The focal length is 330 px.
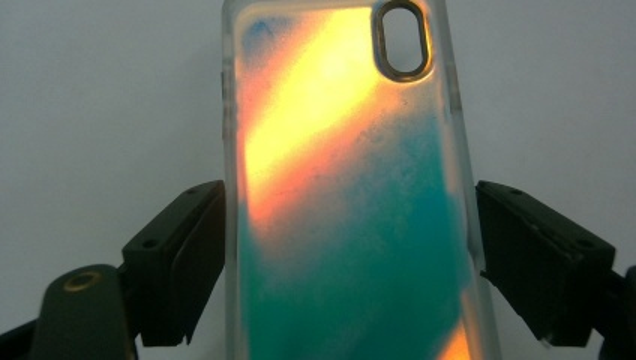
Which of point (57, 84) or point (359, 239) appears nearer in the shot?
point (359, 239)

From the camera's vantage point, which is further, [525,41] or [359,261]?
[525,41]

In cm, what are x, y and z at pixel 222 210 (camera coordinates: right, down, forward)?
(-2.6, 0.8, 8.8)

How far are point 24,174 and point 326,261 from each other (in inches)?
5.68

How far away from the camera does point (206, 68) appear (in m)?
0.153

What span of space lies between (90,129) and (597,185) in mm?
217

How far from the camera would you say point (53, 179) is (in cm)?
14.0

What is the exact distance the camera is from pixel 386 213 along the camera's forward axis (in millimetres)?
85

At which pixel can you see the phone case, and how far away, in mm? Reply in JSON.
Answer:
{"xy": [348, 195], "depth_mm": 86}

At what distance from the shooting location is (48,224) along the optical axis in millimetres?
134

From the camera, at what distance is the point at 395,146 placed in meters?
0.088

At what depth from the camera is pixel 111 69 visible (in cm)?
15.5

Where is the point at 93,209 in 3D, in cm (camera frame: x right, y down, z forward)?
(-9.4, 1.2, 13.5)

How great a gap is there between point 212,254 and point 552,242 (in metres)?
0.076

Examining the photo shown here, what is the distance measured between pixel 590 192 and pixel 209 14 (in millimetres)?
188

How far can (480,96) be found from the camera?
0.469 feet

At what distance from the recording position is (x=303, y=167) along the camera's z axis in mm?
89

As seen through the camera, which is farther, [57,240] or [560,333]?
[57,240]
